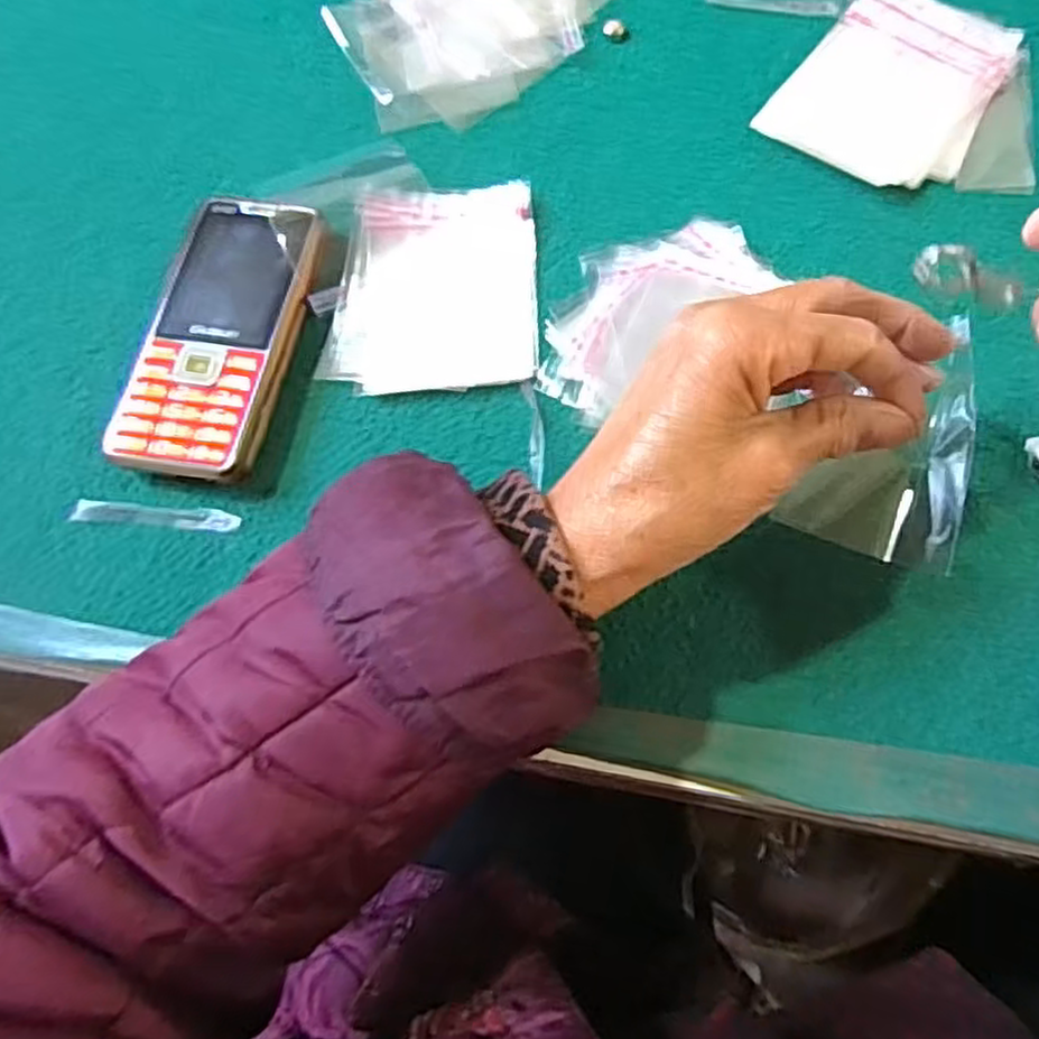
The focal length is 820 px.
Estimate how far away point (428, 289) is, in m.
0.352
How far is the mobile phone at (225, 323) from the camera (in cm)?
34.6
